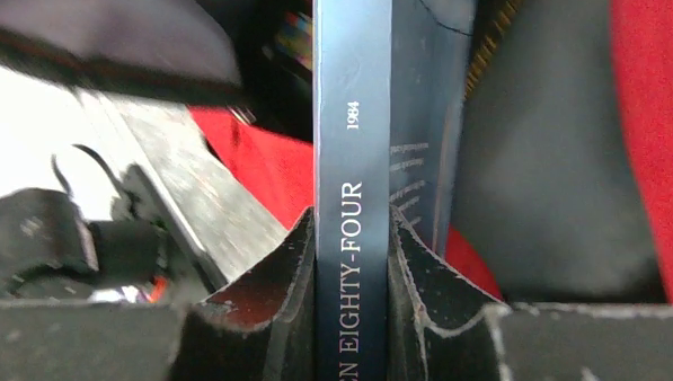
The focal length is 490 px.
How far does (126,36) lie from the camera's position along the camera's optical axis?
15.2 cm

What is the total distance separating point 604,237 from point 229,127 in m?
0.208

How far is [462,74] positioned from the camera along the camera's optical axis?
0.769ft

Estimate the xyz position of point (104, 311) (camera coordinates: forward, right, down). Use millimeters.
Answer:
(35, -16, 8)

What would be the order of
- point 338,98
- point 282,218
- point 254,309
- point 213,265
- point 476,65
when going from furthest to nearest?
point 213,265, point 282,218, point 476,65, point 338,98, point 254,309

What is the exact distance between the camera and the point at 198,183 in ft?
1.453

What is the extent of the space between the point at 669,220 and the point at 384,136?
14.0 cm

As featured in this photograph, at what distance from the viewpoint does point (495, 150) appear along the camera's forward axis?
24.5 centimetres

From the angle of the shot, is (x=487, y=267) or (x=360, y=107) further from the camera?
(x=487, y=267)

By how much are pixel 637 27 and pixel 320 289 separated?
151 millimetres

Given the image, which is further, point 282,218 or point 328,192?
point 282,218

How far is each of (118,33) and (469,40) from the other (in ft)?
0.526

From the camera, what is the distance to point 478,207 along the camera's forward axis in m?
0.250

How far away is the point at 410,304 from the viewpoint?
7.8 centimetres

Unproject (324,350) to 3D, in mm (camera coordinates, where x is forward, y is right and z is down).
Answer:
(105, -2, 33)

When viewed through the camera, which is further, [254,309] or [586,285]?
[586,285]

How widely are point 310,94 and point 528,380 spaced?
284 mm

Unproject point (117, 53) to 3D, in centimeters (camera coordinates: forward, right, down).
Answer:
(15.0, -6.7, -4.2)

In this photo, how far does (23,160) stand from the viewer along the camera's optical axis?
0.671 m

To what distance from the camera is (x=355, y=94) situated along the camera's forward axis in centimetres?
9.9

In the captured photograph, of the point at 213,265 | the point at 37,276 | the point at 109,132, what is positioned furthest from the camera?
the point at 109,132

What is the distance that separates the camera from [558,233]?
227mm
